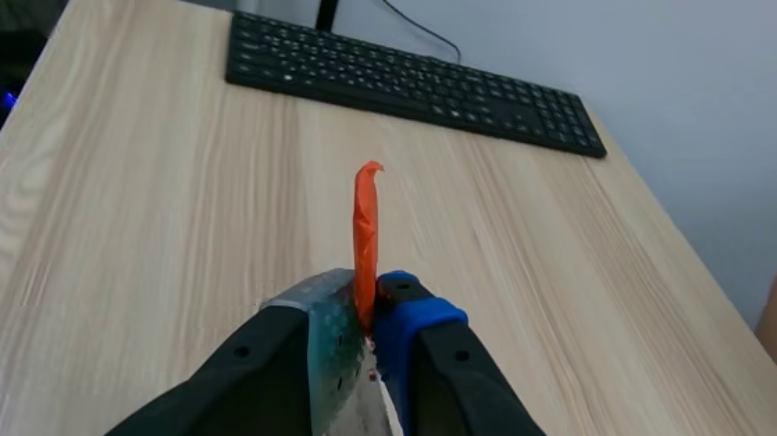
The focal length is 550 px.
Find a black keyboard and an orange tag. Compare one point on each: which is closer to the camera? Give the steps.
Black keyboard: pixel (280, 57), depth ≈ 51.2 cm
Orange tag: pixel (363, 283), depth ≈ 12.0 cm
Compare the depths: 12.0 < 51.2
Closer to the camera: orange tag
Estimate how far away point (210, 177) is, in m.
0.395
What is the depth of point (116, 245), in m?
0.328
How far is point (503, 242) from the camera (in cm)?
45.5
